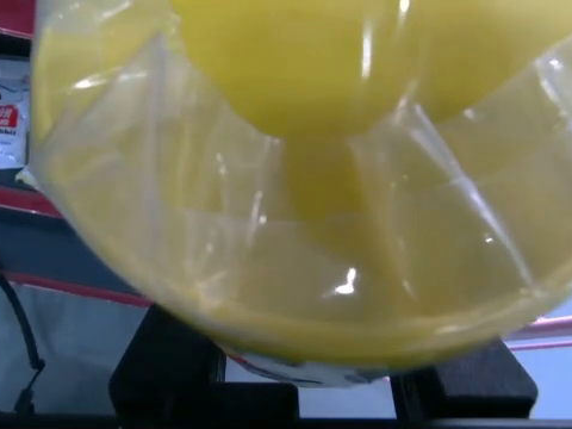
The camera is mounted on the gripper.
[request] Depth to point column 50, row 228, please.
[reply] Depth: 40.8 inches.
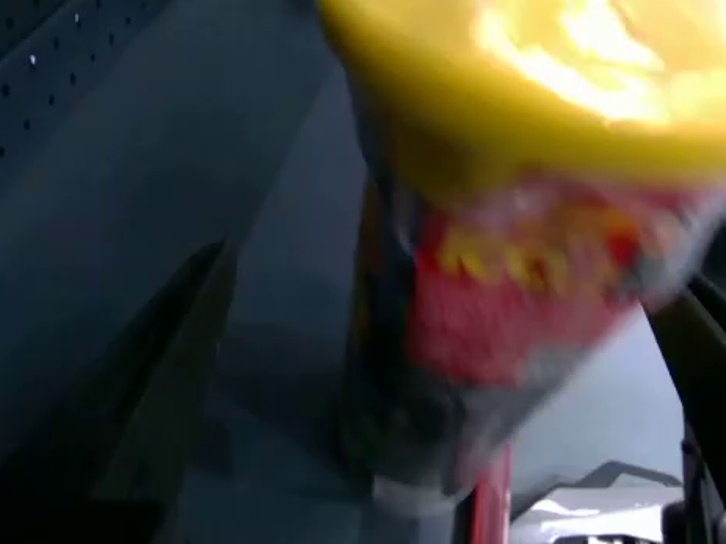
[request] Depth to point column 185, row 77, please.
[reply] Depth: 15.4 inches.
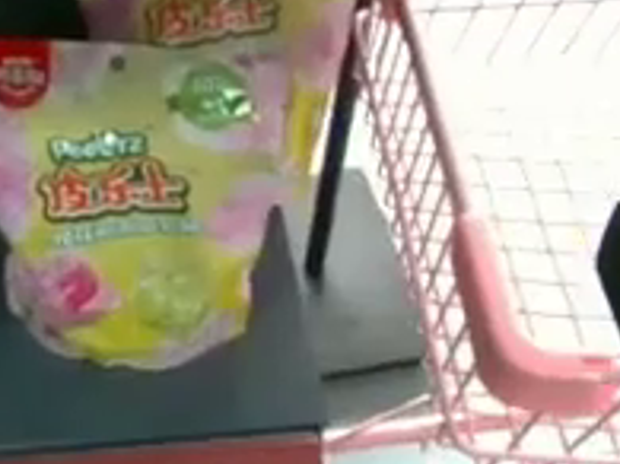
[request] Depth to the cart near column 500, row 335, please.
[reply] Depth: 16.8 inches.
